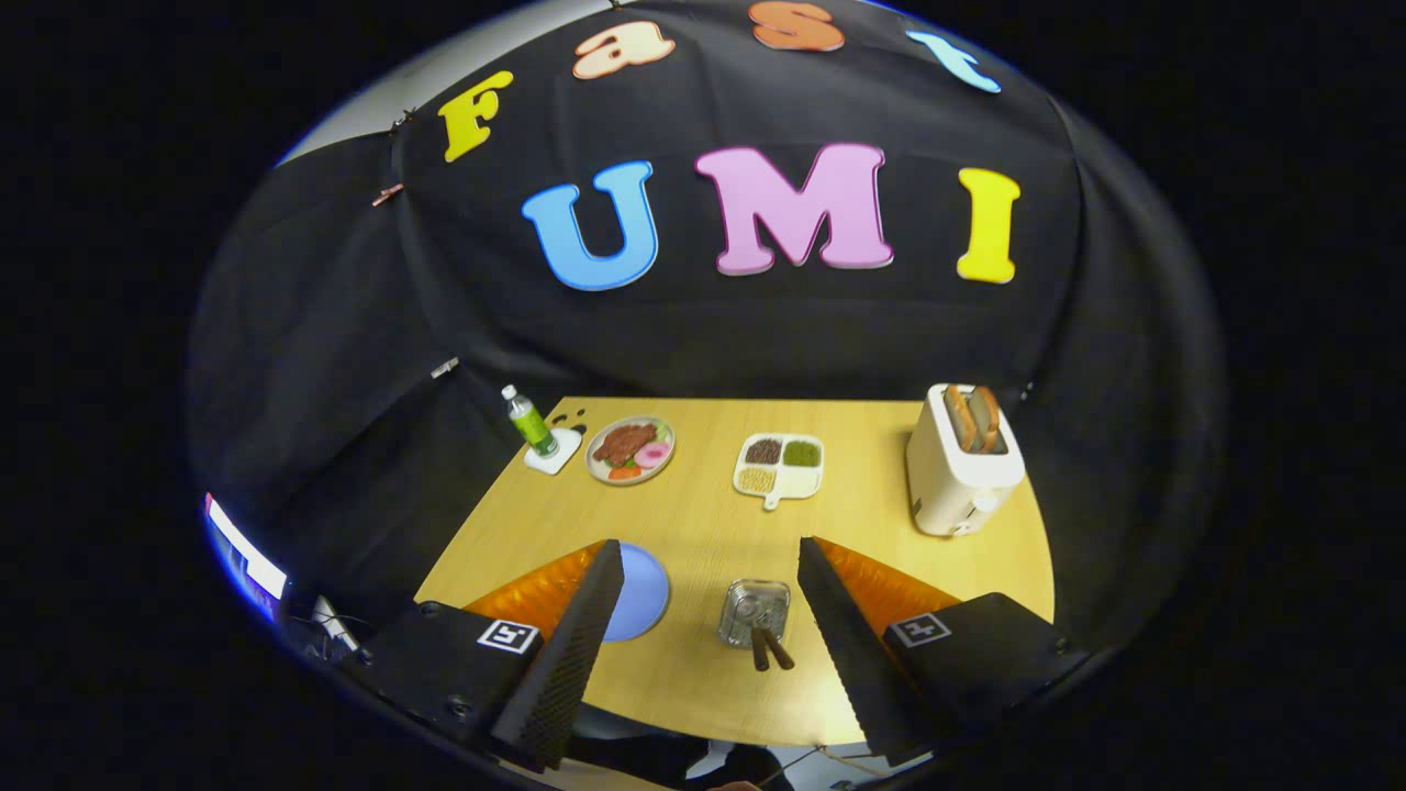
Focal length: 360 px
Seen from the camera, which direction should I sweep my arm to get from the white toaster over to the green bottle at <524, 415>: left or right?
left
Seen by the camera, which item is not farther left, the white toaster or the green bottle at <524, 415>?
the white toaster
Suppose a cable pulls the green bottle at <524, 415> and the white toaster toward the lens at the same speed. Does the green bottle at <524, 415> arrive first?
no
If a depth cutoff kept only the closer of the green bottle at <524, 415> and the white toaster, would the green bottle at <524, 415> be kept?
no
